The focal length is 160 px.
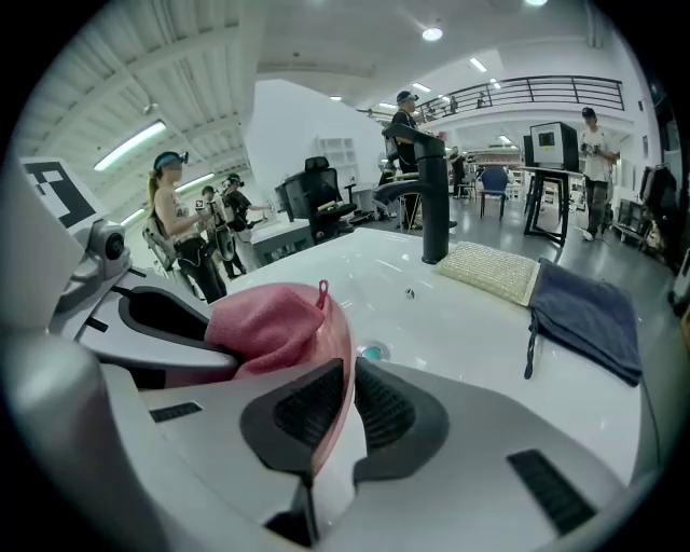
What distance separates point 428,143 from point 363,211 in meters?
3.318

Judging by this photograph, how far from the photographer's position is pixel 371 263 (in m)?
0.309

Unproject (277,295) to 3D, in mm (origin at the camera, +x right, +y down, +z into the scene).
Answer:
(-54, 13, 117)

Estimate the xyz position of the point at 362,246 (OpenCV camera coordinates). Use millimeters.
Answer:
(32, -78, 387)

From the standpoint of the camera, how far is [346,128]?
3011 millimetres

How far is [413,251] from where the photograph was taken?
0.958 feet

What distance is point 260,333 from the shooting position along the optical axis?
101 millimetres

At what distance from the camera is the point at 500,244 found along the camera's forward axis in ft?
4.642

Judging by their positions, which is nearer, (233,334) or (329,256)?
(233,334)

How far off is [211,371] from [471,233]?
8.048 feet

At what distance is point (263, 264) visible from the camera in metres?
1.053

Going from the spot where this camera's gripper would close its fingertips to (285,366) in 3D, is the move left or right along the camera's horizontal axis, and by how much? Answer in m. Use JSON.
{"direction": "left", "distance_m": 0.038}

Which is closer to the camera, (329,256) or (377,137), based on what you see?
(329,256)

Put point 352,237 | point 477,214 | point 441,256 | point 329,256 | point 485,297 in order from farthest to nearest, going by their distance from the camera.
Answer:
1. point 477,214
2. point 352,237
3. point 329,256
4. point 441,256
5. point 485,297

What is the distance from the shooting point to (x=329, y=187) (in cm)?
208.4

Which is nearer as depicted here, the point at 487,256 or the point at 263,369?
the point at 263,369

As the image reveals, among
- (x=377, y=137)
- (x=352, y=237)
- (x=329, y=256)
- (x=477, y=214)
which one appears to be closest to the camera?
(x=329, y=256)

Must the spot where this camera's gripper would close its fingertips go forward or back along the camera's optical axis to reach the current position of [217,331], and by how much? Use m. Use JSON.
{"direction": "back", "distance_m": 0.019}

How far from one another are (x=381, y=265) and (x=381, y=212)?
3.027m

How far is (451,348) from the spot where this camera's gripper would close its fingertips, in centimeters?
10.8

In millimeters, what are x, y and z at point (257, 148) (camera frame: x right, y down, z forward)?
(-1603, -2275, 2170)

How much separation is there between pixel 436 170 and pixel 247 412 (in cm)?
27.7

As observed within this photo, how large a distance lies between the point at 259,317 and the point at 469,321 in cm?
19.3

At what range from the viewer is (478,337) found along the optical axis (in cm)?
12.8

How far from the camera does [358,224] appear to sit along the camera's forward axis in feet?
9.721

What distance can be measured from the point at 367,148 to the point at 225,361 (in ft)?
15.512

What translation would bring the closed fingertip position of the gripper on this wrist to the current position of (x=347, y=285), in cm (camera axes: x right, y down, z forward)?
(0.4, -4.2, 17.7)
